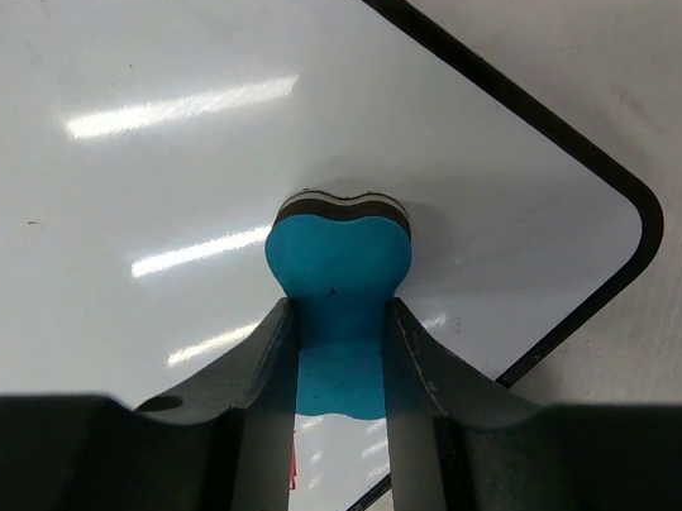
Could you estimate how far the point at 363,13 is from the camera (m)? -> approximately 0.118 meters
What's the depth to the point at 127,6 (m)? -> approximately 0.123 meters
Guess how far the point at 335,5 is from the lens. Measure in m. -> approximately 0.118 meters
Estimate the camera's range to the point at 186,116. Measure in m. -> approximately 0.136 meters
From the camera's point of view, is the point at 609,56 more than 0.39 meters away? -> no
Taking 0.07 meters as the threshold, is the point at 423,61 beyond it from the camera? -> yes
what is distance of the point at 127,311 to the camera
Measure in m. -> approximately 0.176 meters
